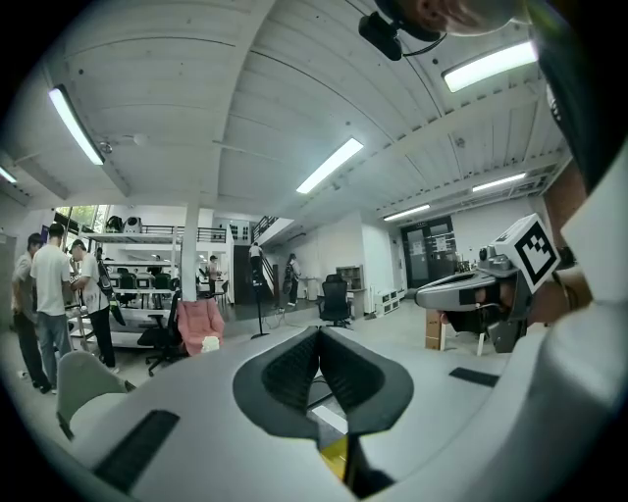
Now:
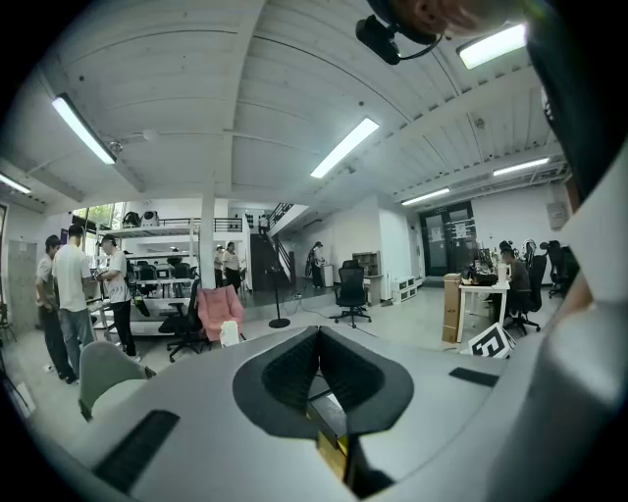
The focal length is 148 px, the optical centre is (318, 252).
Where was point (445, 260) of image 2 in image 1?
[427, 272]
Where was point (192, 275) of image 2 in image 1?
[173, 286]
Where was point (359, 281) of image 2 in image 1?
[343, 295]
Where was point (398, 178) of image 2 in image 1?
[381, 195]
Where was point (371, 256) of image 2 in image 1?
[354, 270]
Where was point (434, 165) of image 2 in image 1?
[415, 182]
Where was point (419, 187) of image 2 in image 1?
[401, 203]
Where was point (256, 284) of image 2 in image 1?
[238, 298]
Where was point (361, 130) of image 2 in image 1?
[347, 149]
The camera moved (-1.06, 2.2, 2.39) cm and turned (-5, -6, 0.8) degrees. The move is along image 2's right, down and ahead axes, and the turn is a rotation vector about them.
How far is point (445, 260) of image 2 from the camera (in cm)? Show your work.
Same point in image 1: (427, 272)
Lens distortion: too large to triangulate
Estimated depth ≈ 409.2 cm
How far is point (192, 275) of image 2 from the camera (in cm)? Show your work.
Same point in image 1: (173, 286)
Lens distortion: too large to triangulate
Estimated depth ≈ 169.6 cm
